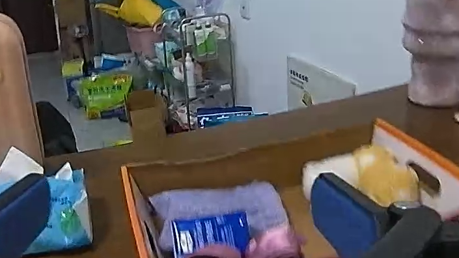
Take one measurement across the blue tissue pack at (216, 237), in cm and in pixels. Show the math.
Physical size ≈ 7.5 cm
Endpoints: (172, 243), (249, 233)
Size in the image = sqrt((249 - 172)^2 + (243 - 233)^2) = 78 px
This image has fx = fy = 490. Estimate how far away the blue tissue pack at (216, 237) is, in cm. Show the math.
Depth = focal length * physical size / size in the image = 490 * 7.5 / 78 = 47.1 cm
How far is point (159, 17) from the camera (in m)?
2.706
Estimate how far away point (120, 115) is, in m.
2.947
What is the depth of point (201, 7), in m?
2.720
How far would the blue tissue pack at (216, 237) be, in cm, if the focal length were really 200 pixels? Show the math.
Depth = focal length * physical size / size in the image = 200 * 7.5 / 78 = 19.2 cm
